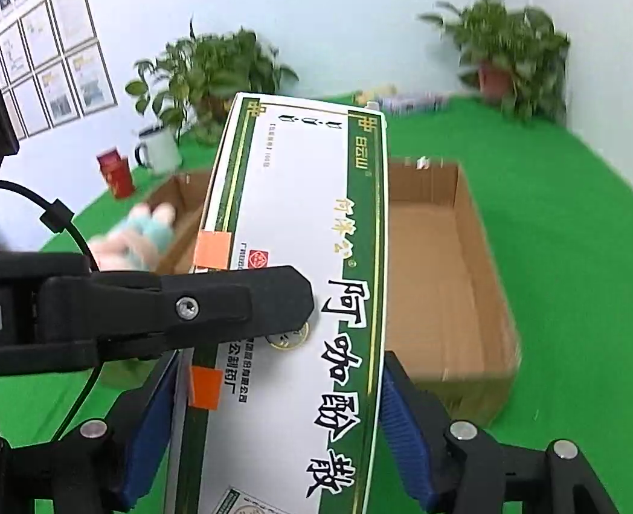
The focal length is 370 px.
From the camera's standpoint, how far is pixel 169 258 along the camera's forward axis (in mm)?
393

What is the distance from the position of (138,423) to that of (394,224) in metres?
0.441

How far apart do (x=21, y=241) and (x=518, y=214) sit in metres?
2.715

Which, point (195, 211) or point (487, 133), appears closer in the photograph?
point (195, 211)

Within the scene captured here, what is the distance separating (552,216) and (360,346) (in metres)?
0.504

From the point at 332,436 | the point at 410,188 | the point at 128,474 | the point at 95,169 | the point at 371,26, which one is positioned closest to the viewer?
the point at 128,474

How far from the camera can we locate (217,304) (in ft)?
0.262

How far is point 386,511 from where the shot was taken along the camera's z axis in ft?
0.678

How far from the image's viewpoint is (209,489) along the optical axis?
84mm

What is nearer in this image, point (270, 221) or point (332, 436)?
point (332, 436)

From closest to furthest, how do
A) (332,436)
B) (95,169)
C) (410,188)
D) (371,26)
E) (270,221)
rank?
(332,436) < (270,221) < (410,188) < (371,26) < (95,169)

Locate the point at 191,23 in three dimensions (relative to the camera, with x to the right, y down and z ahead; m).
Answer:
(-0.421, -0.834, 1.076)

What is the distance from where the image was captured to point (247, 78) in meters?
0.912

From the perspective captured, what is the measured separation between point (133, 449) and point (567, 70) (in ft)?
3.580

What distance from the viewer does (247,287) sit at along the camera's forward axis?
86mm

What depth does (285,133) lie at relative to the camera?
0.126 meters

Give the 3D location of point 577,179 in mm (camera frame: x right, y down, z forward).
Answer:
(491, -142, 555)

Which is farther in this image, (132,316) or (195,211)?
(195,211)

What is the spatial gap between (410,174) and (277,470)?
460 mm

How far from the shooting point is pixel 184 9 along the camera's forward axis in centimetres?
104.6

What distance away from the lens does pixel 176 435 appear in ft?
0.288

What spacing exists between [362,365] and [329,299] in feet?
0.070

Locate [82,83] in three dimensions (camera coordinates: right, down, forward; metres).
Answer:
(-1.002, -0.773, 1.256)
